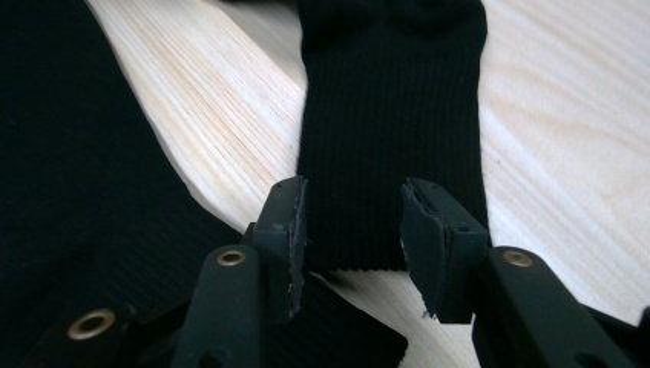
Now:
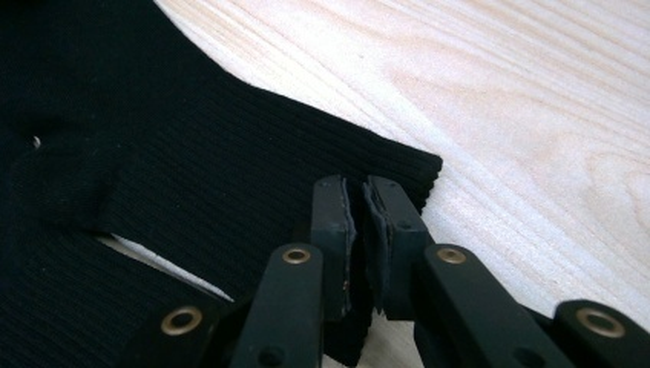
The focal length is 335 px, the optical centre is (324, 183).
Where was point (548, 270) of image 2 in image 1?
[618, 295]
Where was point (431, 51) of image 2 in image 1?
[525, 80]
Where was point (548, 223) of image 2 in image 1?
[621, 253]
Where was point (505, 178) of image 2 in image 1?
[585, 207]
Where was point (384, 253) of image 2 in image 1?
on the gripper
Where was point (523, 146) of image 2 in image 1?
[604, 181]
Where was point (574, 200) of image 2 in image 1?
[647, 236]
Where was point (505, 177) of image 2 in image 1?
[585, 206]
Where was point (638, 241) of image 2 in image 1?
out of view
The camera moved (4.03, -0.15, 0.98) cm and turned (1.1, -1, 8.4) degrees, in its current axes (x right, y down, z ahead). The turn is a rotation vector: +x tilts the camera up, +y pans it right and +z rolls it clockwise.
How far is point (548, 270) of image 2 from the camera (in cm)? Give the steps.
In image 1: (618, 295)
Lens distortion: small
Corrected for the turn = (618, 295) rotated by (-1.1, 1, -8.4) degrees = (644, 258)
Shift in x = 644 - 548 = 96 px
Pixels from centre = 644 - 324 = 320 px
Depth = (focal length * move right - pixels from centre * move ahead) / shift = (335 * 4.03 - 320 * 0.98) / 96 = (1350.05 - 313.6) / 96 = 1036.45 / 96 = 10.8 cm
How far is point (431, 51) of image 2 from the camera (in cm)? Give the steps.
In image 1: (525, 80)
Lens distortion: small
Corrected for the turn = (525, 80) rotated by (-1.1, 1, -8.4) degrees = (515, 57)
Shift in x = 515 - 431 = 84 px
Pixels from centre = 515 - 324 = 191 px
Depth = (focal length * move right - pixels from centre * move ahead) / shift = (335 * 4.03 - 191 * 0.98) / 84 = (1350.05 - 187.18) / 84 = 1162.87 / 84 = 13.8 cm
